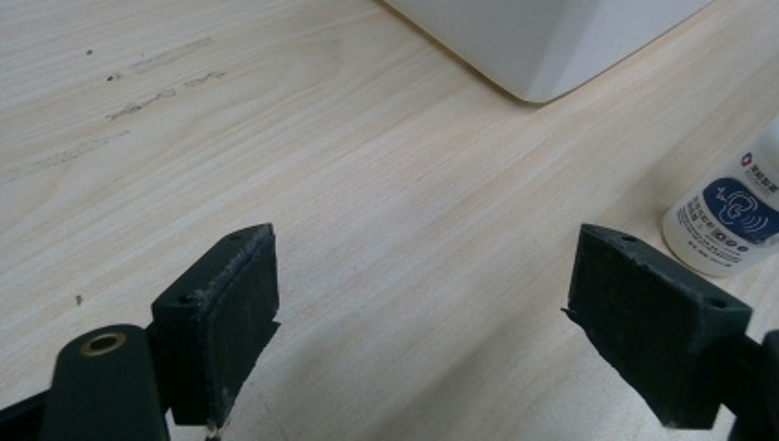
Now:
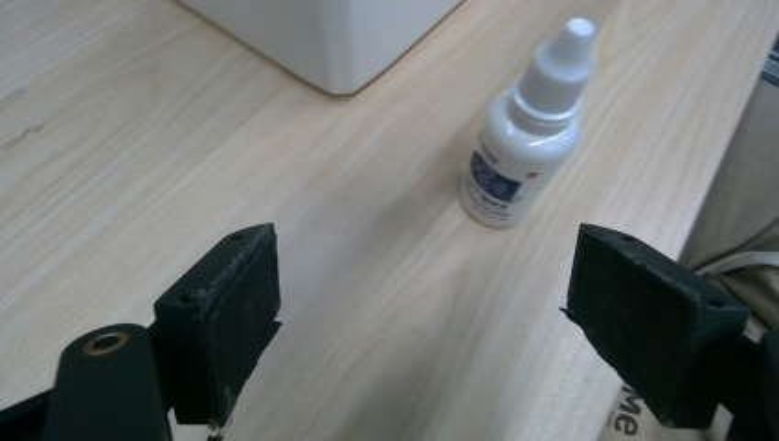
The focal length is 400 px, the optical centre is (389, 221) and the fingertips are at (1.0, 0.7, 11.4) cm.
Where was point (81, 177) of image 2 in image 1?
[255, 127]
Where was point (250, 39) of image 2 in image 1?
[440, 34]
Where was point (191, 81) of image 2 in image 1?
[372, 61]
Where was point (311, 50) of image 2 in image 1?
[524, 47]
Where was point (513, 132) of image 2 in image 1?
out of view
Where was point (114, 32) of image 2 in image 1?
[302, 5]
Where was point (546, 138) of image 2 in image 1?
out of view
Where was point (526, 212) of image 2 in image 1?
[757, 262]
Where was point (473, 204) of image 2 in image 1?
[689, 241]
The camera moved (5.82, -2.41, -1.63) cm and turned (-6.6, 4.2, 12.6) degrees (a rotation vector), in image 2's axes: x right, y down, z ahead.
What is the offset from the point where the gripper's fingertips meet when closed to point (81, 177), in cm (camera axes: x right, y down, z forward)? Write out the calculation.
In image 1: (255, 127)
Lens distortion: small
With the camera's turn undone = (255, 127) rotated by (6.6, -4.2, -12.6) degrees = (193, 111)
Disparity in x = 193 - 81 = 112 px
Pixels from centre = 193 - 389 = -196 px
Depth = (focal length · move right - pixels from centre · move ahead) / disparity = (400 · 5.82 - (-196) · (-1.63)) / 112 = (2328 - 319.48) / 112 = 2008.52 / 112 = 17.9 cm
Right of the camera = (x - centre x) · depth / focal length = (81 - 389) · 17.9 / 400 = -13.8 cm
Down from the camera = (y - centre y) · depth / focal length = (177 - 221) · 17.9 / 400 = -2.0 cm
Offset = (right, down, depth) - fingertips = (-13.8, -2.0, 17.9) - (1.0, 0.7, 11.4) = (-14.8, -2.7, 6.5) cm
Between the fingers? no
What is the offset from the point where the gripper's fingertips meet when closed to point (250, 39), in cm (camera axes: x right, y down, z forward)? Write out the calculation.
In image 1: (440, 34)
Lens distortion: small
With the camera's turn undone = (440, 34) rotated by (6.6, -4.2, -12.6) degrees = (363, -29)
Disparity in x = 363 - 250 = 113 px
Pixels from centre = 363 - 389 = -26 px
Depth = (focal length · move right - pixels from centre · move ahead) / disparity = (400 · 5.82 - (-26) · (-1.63)) / 113 = (2328 - 42.38) / 113 = 2285.62 / 113 = 20.2 cm
Right of the camera = (x - centre x) · depth / focal length = (250 - 389) · 20.2 / 400 = -7.0 cm
Down from the camera = (y - centre y) · depth / focal length = (39 - 221) · 20.2 / 400 = -9.2 cm
Offset = (right, down, depth) - fingertips = (-7.0, -9.2, 20.2) - (1.0, 0.7, 11.4) = (-8.0, -9.9, 8.8) cm
Between the fingers? no
